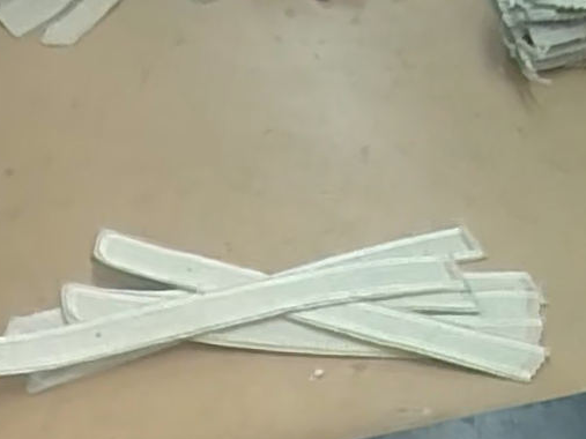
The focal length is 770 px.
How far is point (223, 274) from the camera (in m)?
0.307
